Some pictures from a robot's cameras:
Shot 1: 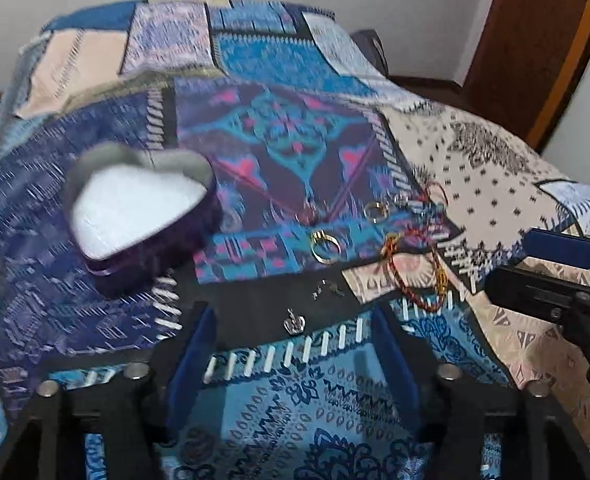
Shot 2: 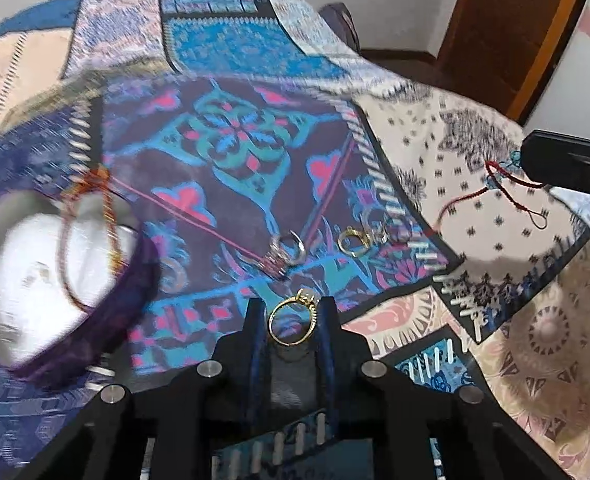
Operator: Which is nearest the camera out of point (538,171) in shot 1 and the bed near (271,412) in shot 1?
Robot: The bed near (271,412) in shot 1.
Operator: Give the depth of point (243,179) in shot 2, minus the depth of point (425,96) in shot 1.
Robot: -1546 mm.
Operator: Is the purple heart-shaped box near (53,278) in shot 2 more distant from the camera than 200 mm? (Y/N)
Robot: N.
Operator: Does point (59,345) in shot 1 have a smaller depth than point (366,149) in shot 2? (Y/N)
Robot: Y.
